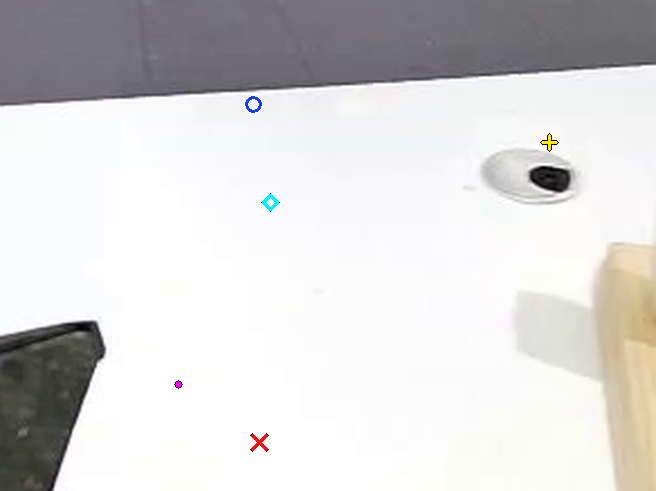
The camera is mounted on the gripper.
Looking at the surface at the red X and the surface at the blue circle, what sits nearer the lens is the surface at the red X.
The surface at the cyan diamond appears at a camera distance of 384 millimetres.
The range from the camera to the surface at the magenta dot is 276 millimetres.
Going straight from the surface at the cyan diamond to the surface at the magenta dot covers 136 millimetres.
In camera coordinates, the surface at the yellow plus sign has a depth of 441 millimetres.
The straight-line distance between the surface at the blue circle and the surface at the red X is 284 millimetres.
